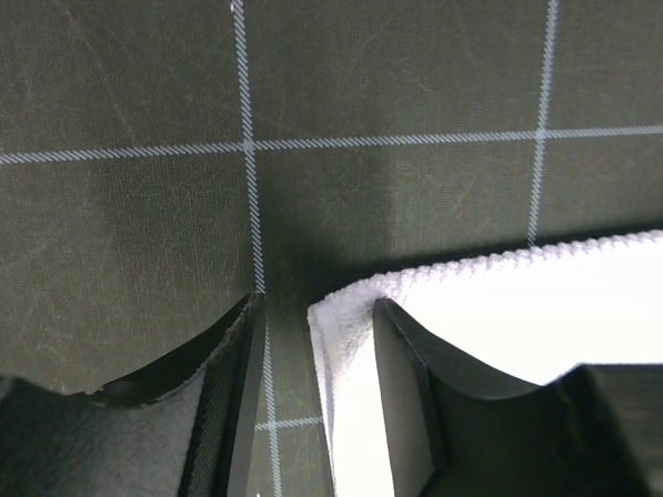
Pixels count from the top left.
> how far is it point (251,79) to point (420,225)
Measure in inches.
3.0 inches.
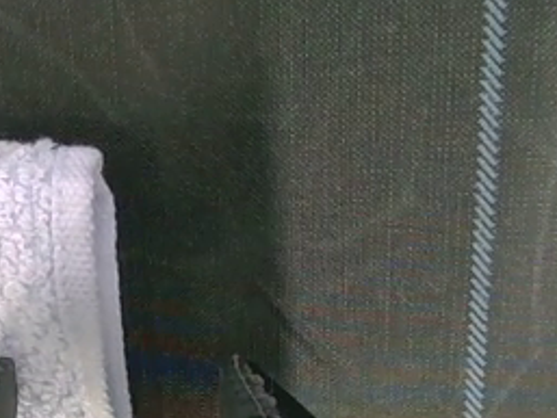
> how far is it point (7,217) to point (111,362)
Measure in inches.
1.2 inches.
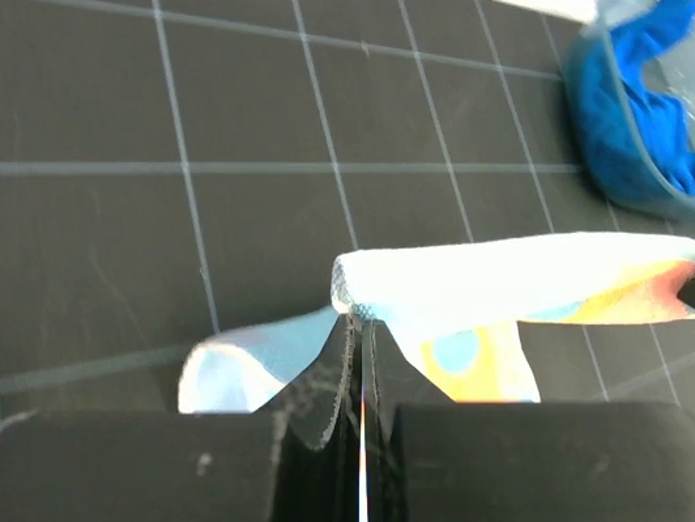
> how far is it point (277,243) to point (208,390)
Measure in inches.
4.0 inches.
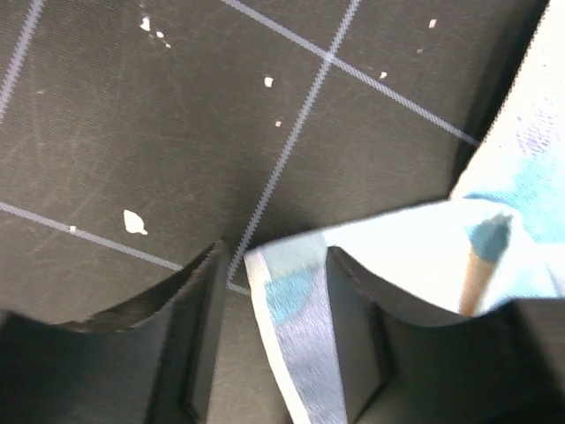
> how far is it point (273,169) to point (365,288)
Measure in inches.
2.8 inches.
